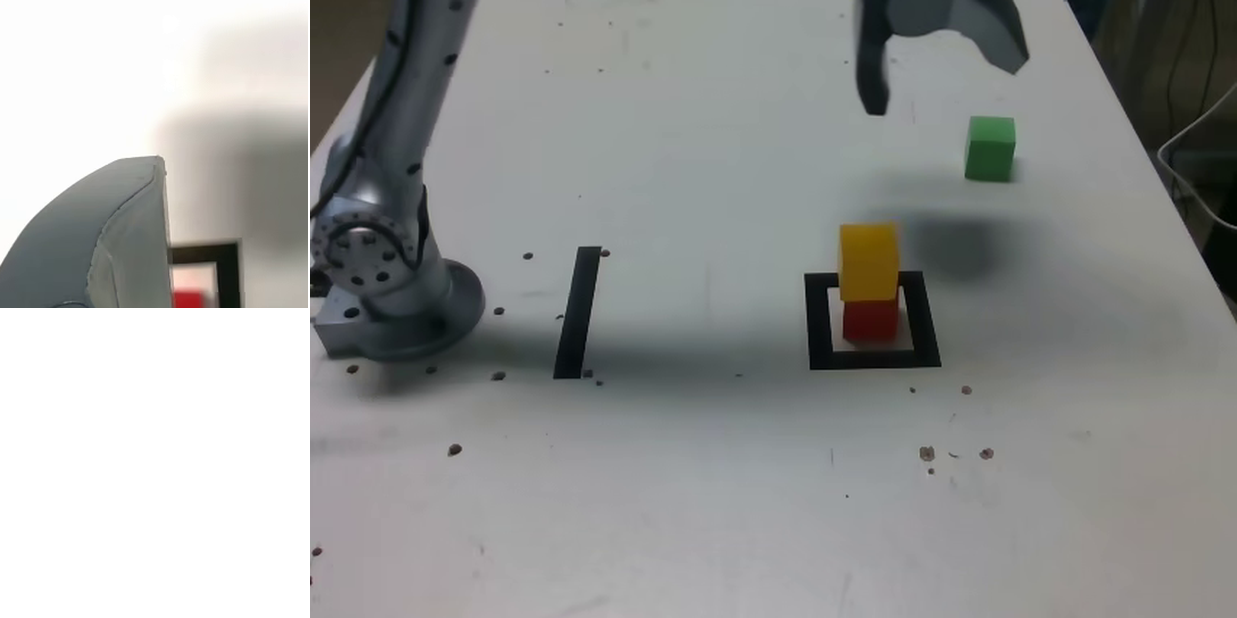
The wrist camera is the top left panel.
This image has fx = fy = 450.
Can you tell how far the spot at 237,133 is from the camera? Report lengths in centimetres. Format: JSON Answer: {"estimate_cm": 25.3}
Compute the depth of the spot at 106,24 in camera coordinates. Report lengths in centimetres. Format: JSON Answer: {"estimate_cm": 23.7}
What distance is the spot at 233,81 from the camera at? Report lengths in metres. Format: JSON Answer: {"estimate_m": 0.242}
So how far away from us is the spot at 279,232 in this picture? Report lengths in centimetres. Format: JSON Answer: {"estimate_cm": 27.6}
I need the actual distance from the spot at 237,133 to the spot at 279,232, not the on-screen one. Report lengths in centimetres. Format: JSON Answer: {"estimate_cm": 7.2}
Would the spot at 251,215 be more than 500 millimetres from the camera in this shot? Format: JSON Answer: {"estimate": false}
